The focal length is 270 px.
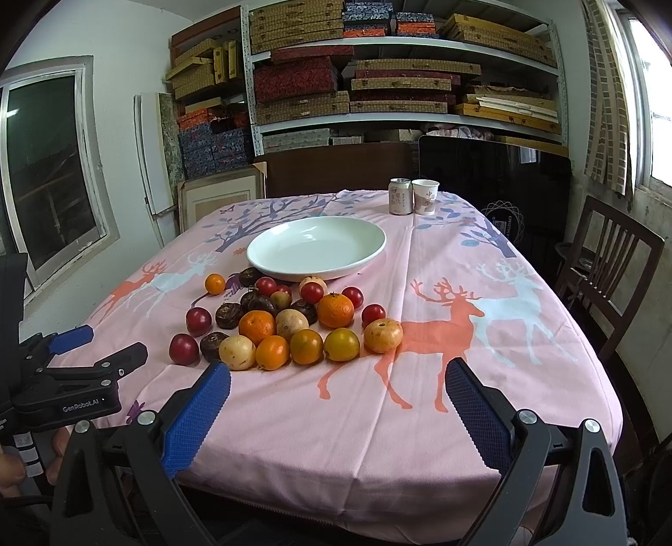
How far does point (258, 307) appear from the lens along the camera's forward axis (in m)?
0.330

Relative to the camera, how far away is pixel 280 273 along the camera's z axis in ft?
1.287

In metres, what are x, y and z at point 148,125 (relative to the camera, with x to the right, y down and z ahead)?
(-1.178, -0.946, 1.182)

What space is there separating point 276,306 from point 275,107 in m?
1.385

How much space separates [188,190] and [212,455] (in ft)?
5.707

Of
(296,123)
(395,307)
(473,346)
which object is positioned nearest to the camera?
(473,346)

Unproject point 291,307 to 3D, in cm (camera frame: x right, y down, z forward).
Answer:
(-5.8, 4.5, 34.3)

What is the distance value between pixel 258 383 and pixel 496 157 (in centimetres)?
148.1

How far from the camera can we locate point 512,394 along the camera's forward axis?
0.199 m

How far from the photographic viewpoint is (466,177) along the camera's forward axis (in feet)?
4.013

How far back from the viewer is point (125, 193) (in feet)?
3.777

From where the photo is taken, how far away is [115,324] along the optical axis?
35.0 cm

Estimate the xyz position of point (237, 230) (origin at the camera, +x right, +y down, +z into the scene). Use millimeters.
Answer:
(-269, -117, 691)

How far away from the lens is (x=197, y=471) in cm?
16.6

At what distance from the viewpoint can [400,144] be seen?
1302 mm

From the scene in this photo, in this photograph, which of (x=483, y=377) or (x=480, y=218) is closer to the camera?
(x=483, y=377)

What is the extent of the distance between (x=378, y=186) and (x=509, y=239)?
0.818 m

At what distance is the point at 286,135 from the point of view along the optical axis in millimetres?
1409

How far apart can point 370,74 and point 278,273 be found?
4.465ft

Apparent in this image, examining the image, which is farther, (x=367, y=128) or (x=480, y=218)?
(x=367, y=128)

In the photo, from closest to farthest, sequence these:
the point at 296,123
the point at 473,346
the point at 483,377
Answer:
the point at 483,377 < the point at 473,346 < the point at 296,123

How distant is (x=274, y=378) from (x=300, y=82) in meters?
1.413

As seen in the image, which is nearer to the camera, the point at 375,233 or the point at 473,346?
the point at 473,346
